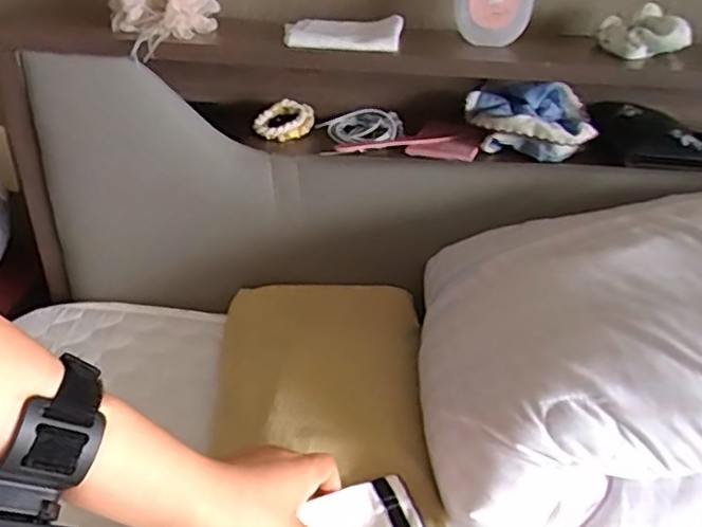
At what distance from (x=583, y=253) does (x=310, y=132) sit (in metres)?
0.314

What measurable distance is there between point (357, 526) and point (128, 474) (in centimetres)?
19.0

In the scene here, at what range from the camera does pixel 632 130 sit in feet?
2.139

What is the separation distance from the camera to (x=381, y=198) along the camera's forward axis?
63.9cm

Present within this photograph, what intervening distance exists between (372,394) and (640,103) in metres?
0.429

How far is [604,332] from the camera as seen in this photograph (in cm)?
42.9

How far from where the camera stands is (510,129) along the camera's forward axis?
625 mm

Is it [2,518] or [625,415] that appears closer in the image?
[2,518]

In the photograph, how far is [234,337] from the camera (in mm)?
574

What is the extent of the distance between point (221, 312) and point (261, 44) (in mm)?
267

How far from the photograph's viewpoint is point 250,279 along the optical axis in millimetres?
659

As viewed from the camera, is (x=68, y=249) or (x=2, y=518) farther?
(x=68, y=249)

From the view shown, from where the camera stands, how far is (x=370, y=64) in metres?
0.593

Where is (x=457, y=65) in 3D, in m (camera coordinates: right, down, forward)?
(0.093, -0.173, 0.574)

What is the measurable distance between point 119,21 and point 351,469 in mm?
434

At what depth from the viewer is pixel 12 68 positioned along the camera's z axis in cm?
59.0

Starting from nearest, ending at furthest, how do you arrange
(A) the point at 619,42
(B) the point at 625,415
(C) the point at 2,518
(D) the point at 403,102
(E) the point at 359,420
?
(C) the point at 2,518 → (B) the point at 625,415 → (E) the point at 359,420 → (A) the point at 619,42 → (D) the point at 403,102

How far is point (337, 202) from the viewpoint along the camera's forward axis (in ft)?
2.118

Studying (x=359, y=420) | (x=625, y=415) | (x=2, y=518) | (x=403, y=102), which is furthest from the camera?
(x=403, y=102)

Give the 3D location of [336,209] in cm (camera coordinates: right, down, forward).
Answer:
(-1.4, -5.4, 64.8)

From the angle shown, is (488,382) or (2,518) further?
(488,382)

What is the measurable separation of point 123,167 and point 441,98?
1.067 ft

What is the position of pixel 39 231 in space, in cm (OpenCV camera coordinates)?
(-31.3, -3.2, 66.3)
